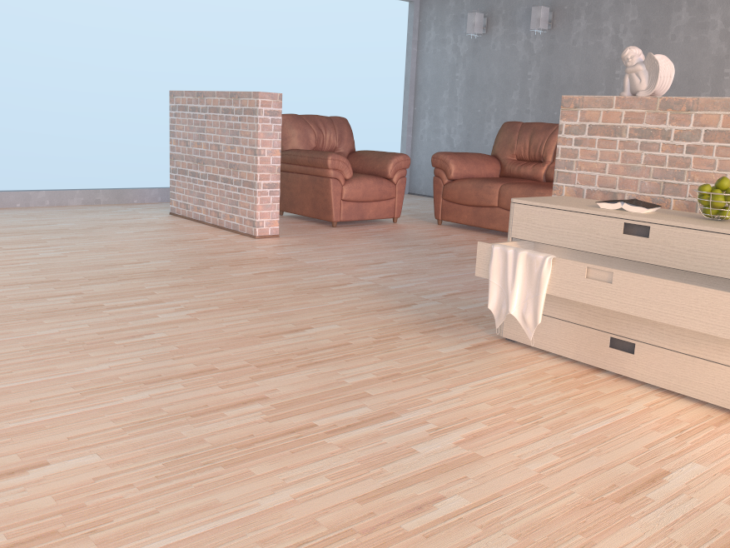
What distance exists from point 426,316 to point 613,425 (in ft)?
4.36

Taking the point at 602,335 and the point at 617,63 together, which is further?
the point at 617,63

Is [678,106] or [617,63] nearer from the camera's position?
[678,106]

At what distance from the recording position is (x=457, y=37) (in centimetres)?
857

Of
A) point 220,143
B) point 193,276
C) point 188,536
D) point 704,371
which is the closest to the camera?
point 188,536

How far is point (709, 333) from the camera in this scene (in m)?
2.26

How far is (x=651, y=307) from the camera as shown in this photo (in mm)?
2395

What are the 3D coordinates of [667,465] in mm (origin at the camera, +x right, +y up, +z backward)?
(848, -535, -2051)

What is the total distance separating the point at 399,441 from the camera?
2.12 m

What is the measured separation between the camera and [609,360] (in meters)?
2.77

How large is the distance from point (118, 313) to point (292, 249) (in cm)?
192

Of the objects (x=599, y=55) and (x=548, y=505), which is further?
(x=599, y=55)

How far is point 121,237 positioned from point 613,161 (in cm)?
346

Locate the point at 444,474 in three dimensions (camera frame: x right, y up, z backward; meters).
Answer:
(0.21, -0.53, -1.94)

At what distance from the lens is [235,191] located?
5.62m

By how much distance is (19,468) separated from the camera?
1871 millimetres

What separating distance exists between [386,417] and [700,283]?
125 centimetres

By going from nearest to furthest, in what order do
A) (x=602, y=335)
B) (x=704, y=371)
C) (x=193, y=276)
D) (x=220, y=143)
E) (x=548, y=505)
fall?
1. (x=548, y=505)
2. (x=704, y=371)
3. (x=602, y=335)
4. (x=193, y=276)
5. (x=220, y=143)

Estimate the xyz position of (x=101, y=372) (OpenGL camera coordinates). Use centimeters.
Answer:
(-91, -34, -257)

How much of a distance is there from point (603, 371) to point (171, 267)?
256 cm

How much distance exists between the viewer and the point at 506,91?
8101 millimetres

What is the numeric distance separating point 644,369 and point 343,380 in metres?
1.09

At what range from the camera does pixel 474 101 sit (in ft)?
27.8
